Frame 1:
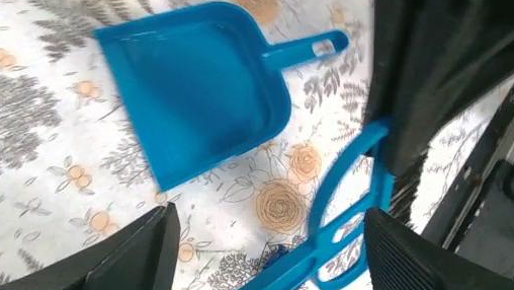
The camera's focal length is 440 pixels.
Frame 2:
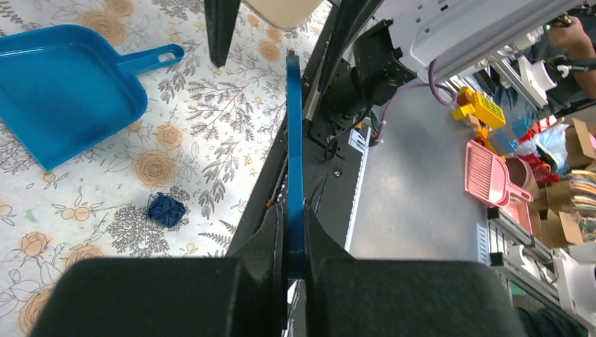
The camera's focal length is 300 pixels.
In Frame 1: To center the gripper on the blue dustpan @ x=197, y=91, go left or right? Left
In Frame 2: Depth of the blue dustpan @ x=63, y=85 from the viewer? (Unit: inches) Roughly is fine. 12 inches
